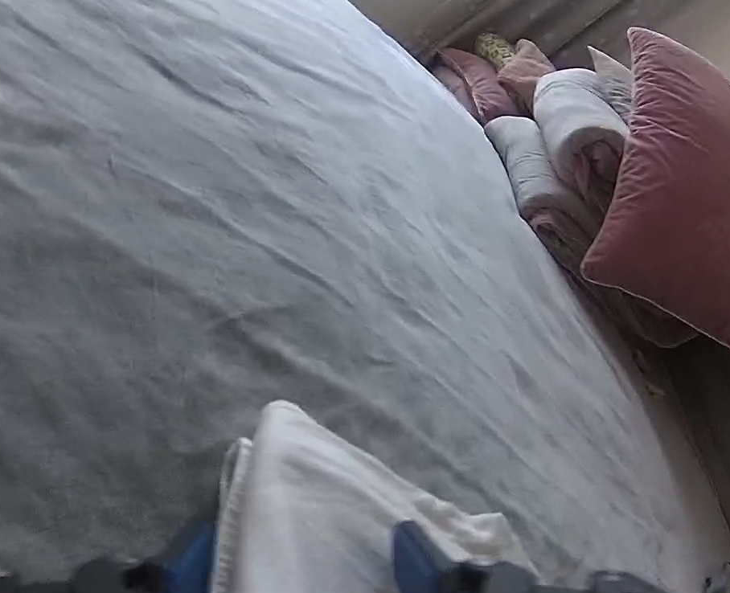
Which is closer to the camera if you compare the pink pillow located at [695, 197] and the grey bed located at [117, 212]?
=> Closer: the grey bed
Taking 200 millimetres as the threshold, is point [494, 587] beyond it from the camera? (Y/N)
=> N
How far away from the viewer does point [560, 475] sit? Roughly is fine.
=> The camera is 389 millimetres from point [560, 475].
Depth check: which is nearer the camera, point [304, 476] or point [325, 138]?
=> The closer one is point [304, 476].
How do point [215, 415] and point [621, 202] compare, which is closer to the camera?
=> Point [215, 415] is the nearer one.
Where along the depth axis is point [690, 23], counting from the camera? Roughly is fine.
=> Somewhere near 2117 millimetres.
